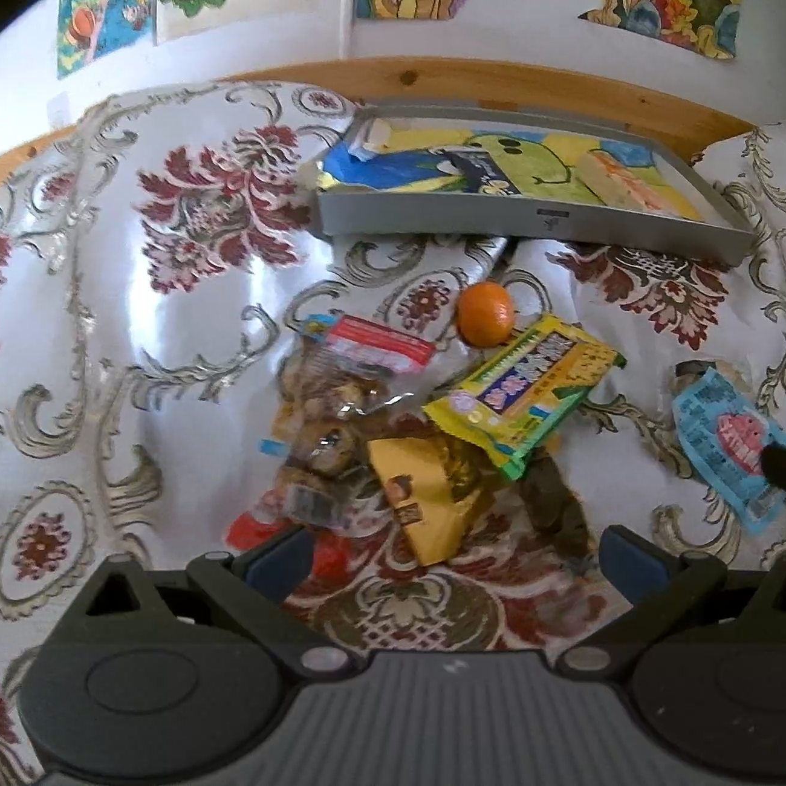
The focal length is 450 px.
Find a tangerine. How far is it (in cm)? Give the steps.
Pixel: (485, 313)
Opposite edges: (479, 281), (489, 347)
Apparent span = √((489 - 479)² + (347 - 281)²) = 67 px
Physical span ≈ 3.8 cm
Distance from the camera = focal length × physical span / apparent span = 450 × 3.8 / 67 = 25.5 cm
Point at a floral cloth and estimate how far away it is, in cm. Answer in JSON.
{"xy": [150, 338], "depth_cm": 21.6}
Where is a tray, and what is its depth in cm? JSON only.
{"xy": [531, 223], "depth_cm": 29.4}
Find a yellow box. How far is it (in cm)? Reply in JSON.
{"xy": [423, 490], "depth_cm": 19.7}
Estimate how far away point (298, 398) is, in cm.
22.3
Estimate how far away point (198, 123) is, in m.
0.285
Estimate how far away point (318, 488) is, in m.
0.194
